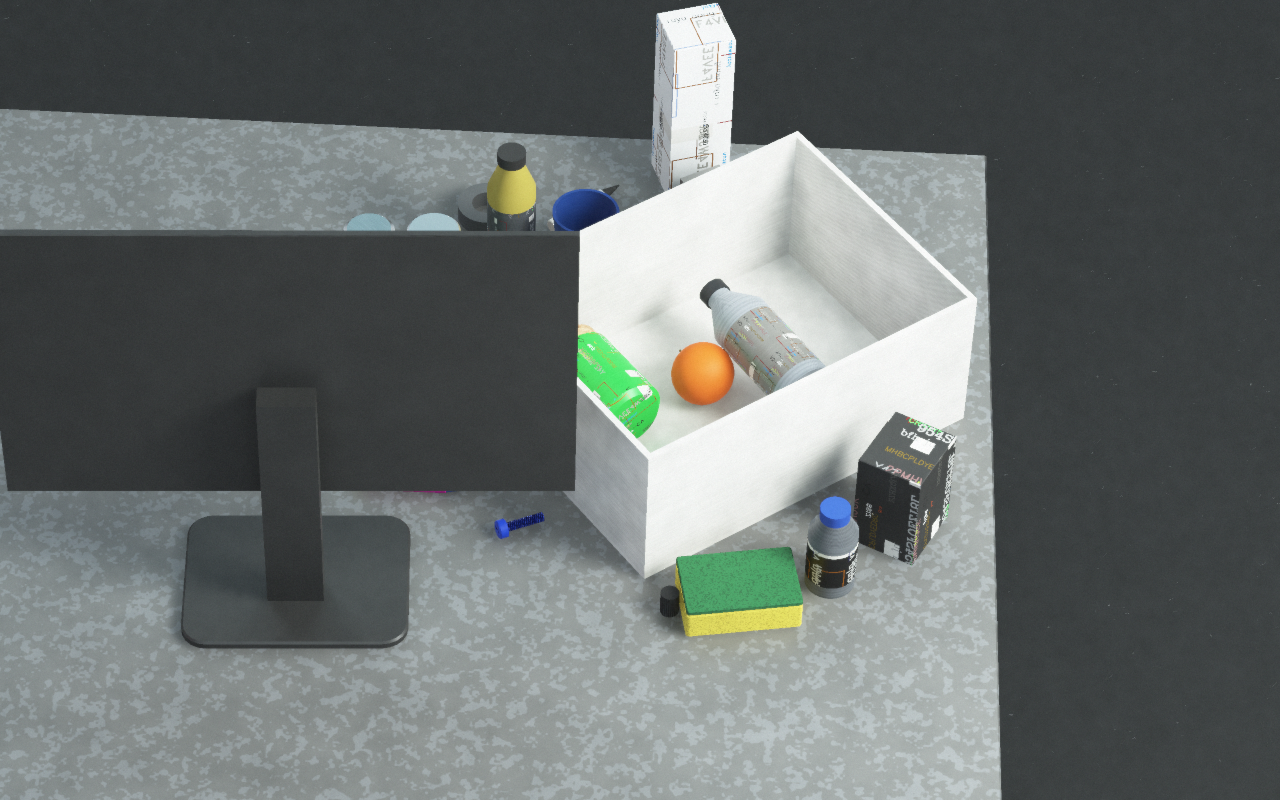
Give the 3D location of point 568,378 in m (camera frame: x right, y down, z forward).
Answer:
(-0.067, -0.020, 3.826)

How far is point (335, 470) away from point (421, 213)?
56.8 centimetres

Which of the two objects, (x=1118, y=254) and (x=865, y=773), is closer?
(x=865, y=773)

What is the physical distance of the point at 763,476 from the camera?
405.7 cm

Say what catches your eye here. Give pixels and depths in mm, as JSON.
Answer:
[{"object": "monitor", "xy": [290, 397], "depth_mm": 3815}, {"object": "box", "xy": [904, 487], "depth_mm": 3995}]

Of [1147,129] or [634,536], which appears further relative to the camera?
[1147,129]

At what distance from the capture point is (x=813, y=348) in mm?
4271

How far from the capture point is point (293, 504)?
153.57 inches

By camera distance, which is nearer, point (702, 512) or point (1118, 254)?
point (702, 512)

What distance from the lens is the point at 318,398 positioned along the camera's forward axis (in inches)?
151.06

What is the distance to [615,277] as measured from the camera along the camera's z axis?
421.6cm

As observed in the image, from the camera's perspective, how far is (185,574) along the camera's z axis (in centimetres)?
402.0

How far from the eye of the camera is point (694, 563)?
400.9 centimetres

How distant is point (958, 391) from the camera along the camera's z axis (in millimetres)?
4174

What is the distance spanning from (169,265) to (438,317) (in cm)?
25.1

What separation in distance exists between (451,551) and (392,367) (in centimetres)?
31.3

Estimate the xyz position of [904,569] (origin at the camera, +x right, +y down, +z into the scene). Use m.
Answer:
(0.262, 0.168, 4.061)

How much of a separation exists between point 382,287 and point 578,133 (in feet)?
5.841
